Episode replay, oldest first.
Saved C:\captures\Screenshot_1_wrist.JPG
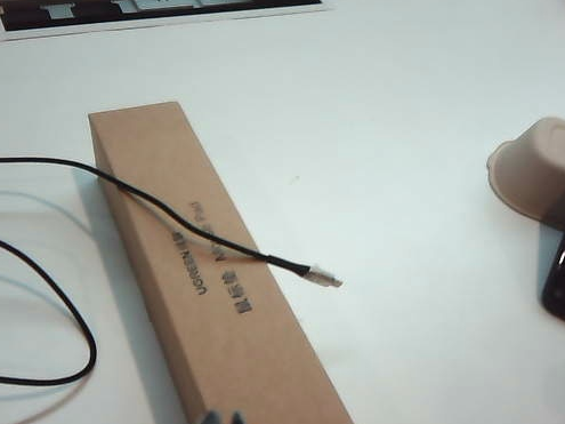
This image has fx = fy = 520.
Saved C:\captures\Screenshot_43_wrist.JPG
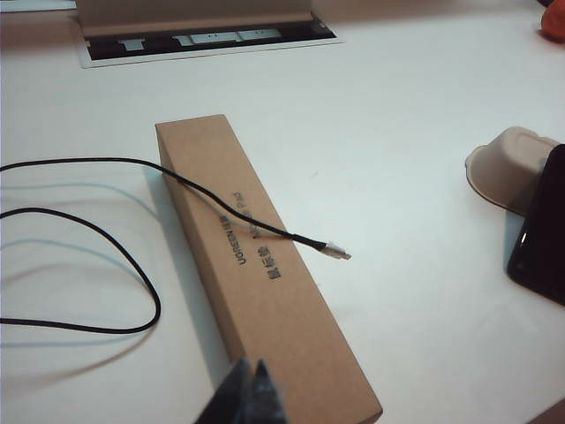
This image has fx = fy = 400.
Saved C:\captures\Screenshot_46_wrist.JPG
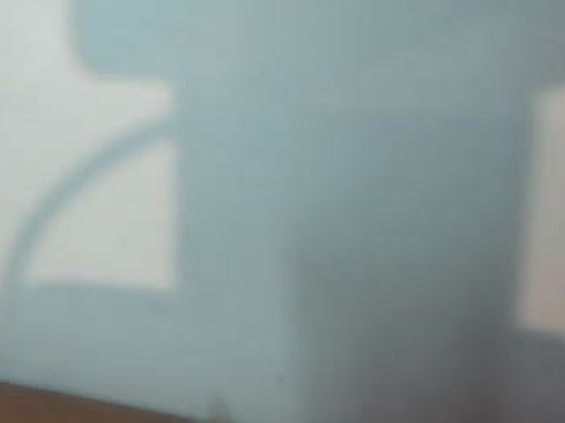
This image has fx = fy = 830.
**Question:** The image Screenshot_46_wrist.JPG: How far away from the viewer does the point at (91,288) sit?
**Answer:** Depth: 15.4 cm.

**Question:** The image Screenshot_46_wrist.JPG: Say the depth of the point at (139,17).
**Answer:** The point at (139,17) sits about 13.0 cm away.

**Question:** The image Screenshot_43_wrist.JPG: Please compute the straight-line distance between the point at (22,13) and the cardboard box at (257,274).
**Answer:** About 56.9 cm.

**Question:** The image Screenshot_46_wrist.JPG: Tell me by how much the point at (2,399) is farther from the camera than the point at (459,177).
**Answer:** About 3.3 cm further away.

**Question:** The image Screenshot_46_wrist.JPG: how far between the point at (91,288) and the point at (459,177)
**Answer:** Straight line: 7.0 cm.

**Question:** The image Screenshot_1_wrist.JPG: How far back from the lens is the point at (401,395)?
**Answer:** That's 33.9 cm.

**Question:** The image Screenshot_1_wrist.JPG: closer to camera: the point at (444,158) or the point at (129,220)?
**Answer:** The point at (129,220), I think.

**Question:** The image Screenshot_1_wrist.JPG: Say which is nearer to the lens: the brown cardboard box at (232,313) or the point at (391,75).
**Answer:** Pretty sure it's the brown cardboard box at (232,313).

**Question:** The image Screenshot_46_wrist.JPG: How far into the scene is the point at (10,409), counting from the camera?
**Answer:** I'd say 15.8 cm.

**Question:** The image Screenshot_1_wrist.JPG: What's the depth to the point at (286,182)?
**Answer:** I'd estimate 45.4 cm.

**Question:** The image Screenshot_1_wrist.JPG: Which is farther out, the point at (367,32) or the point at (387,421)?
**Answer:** The point at (367,32), it's more distant.

